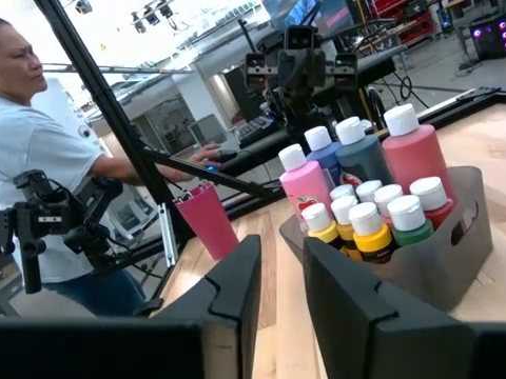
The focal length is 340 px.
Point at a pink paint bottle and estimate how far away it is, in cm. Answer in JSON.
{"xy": [304, 180], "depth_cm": 38.3}
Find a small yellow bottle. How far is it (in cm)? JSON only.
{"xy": [343, 204], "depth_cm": 35.8}
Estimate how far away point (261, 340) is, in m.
0.374
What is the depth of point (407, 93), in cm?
444.8
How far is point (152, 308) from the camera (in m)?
0.576
